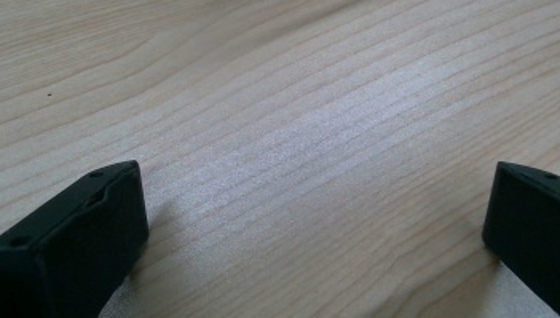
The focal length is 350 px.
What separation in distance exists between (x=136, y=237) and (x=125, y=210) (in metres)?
0.011

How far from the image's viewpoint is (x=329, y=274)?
9.3cm

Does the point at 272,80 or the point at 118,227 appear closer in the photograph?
the point at 118,227

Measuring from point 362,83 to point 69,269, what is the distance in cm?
9.8

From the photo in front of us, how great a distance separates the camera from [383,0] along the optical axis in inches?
5.32

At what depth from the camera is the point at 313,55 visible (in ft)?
0.405

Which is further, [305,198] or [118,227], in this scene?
[305,198]

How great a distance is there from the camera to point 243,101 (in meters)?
0.115

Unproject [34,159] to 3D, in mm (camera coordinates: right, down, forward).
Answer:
(-76, 0, 106)

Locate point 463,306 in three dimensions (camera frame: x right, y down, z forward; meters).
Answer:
(0.047, 0.038, 0.089)

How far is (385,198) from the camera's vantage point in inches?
3.98

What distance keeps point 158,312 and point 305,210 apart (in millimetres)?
47

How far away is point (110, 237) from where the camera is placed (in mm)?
72

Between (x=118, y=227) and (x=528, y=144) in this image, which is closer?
(x=118, y=227)

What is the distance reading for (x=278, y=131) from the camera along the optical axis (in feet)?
0.362

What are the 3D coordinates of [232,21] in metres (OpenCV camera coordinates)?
(-0.018, -0.052, 0.130)

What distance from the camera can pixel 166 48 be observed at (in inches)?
4.91

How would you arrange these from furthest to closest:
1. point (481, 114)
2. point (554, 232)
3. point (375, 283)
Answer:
point (481, 114) > point (375, 283) > point (554, 232)

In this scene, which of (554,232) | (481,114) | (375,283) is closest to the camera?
(554,232)

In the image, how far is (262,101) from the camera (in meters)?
0.115

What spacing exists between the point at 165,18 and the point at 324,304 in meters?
0.114

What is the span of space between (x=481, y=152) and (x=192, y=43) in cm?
10.4
